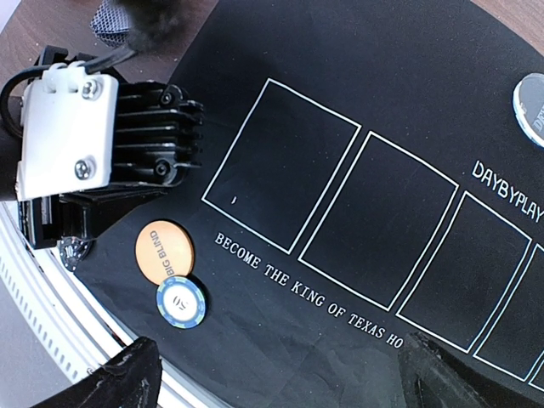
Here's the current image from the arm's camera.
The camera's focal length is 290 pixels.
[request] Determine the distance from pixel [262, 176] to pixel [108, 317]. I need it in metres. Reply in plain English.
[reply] The straight-line distance between pixel [262, 176] and pixel [108, 317] is 0.18 metres.
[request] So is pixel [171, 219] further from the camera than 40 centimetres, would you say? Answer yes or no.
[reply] No.
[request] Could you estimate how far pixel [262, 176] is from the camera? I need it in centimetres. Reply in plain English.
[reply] From the lens, pixel [262, 176] is about 19 centimetres away.
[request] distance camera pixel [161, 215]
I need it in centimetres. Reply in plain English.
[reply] Along the camera's viewing axis, pixel [161, 215] is 20 centimetres out.
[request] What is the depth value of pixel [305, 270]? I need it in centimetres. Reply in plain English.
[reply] The camera sees pixel [305, 270] at a depth of 18 centimetres.
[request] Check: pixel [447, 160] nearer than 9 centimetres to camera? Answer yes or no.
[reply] No.
